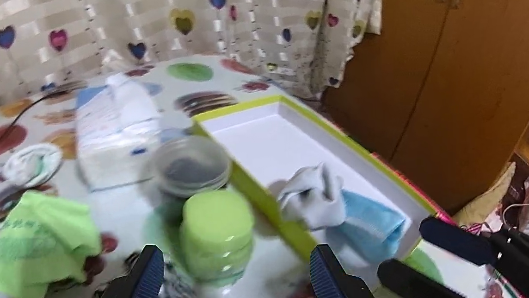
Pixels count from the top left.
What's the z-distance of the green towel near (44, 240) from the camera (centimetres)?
About 18.3 cm.
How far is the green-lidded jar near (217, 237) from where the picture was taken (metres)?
It's about 0.186 m away.
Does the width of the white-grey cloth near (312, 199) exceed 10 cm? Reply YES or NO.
NO.
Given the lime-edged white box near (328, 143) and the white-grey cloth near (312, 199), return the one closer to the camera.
That's the white-grey cloth.
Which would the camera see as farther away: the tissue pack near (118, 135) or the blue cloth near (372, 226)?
That would be the tissue pack.
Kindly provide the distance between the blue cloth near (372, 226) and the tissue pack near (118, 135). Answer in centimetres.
Estimated: 24.2 cm.
